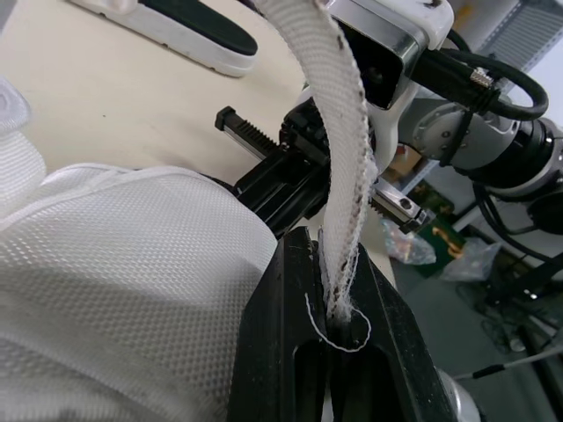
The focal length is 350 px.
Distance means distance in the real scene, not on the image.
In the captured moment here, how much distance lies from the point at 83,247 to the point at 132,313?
0.020 metres

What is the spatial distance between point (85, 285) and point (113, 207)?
2.8cm

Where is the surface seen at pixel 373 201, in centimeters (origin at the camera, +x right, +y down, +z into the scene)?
(6.0, -0.7, 22.7)

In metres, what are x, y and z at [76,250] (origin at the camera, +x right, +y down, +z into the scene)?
(-0.046, 0.008, 0.076)

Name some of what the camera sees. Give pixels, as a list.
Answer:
- white woven strap (339,149)

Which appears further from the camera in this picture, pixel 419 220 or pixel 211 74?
pixel 211 74

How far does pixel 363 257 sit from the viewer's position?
0.238ft

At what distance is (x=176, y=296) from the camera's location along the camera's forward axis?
7.9 centimetres

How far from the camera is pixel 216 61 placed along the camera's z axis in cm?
31.1

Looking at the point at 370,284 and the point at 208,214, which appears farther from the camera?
the point at 208,214

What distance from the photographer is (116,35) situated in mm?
270

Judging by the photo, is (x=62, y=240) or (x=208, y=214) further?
(x=208, y=214)

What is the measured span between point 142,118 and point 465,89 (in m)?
0.185

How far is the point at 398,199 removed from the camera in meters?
0.226

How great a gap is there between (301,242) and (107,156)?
0.149m

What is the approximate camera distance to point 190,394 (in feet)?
0.210

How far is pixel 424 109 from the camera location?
0.215 meters

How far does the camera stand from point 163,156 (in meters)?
0.206
